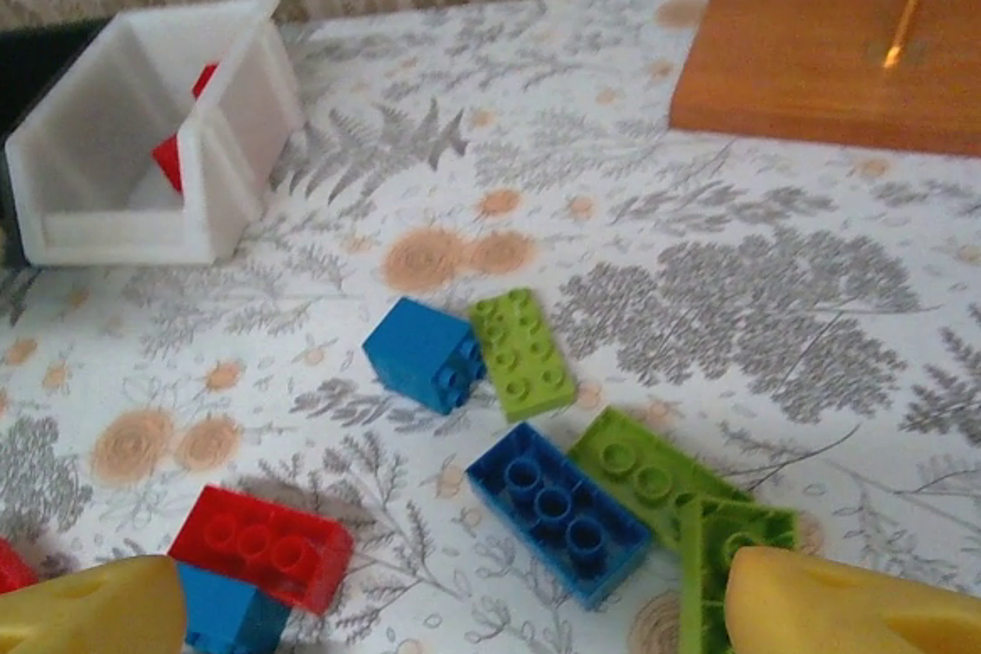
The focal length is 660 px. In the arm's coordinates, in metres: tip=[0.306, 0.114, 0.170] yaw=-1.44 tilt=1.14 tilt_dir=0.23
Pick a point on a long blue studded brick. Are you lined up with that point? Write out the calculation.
Long blue studded brick: at (561, 513)
Spot straight below the gripper: below the picture
Error right in the picture: about 0.012 m
Error up in the picture: about 0.073 m
Picture right, in the arm's axes = (cos(yaw), sin(yaw)) = (cos(-1.44), sin(-1.44)) = (0.130, -0.991)
Picture up, in the arm's axes = (-sin(yaw), cos(yaw)) = (0.991, 0.130)
Move = error right * picture right + error up * picture up = 0.012 * (0.130, -0.991) + 0.073 * (0.991, 0.130) = (0.074, -0.002) m
New position = tip + move = (0.306, 0.114) + (0.074, -0.002) = (0.380, 0.112) m
Distance to move = sqrt(0.074^2 + (-0.002)^2) = 0.074 m
Lined up (within 0.02 m)? 0.074 >= 0.02, so no
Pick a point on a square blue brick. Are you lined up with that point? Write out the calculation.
Square blue brick: at (423, 353)
Spot straight below the gripper: below the picture
Error right in the picture: about -0.036 m
Error up in the picture: about 0.139 m
Picture right, in the arm's axes = (cos(yaw), sin(yaw)) = (cos(-1.44), sin(-1.44)) = (0.130, -0.991)
Picture up, in the arm's axes = (-sin(yaw), cos(yaw)) = (0.991, 0.130)
Move = error right * picture right + error up * picture up = -0.036 * (0.130, -0.991) + 0.139 * (0.991, 0.130) = (0.133, 0.054) m
New position = tip + move = (0.306, 0.114) + (0.133, 0.054) = (0.439, 0.168) m
Distance to move = sqrt(0.133^2 + 0.054^2) = 0.144 m
Lined up (within 0.02 m)? 0.144 >= 0.02, so no
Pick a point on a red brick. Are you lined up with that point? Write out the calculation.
Red brick: at (261, 547)
Spot straight below the gripper: below the picture
Error right in the picture: about -0.105 m
Error up in the picture: about 0.069 m
Picture right, in the arm's axes = (cos(yaw), sin(yaw)) = (cos(-1.44), sin(-1.44)) = (0.130, -0.991)
Picture up, in the arm's axes = (-sin(yaw), cos(yaw)) = (0.991, 0.130)
Move = error right * picture right + error up * picture up = -0.105 * (0.130, -0.991) + 0.069 * (0.991, 0.130) = (0.055, 0.113) m
New position = tip + move = (0.306, 0.114) + (0.055, 0.113) = (0.361, 0.227) m
Distance to move = sqrt(0.055^2 + 0.113^2) = 0.126 m
Lined up (within 0.02 m)? 0.126 >= 0.02, so no
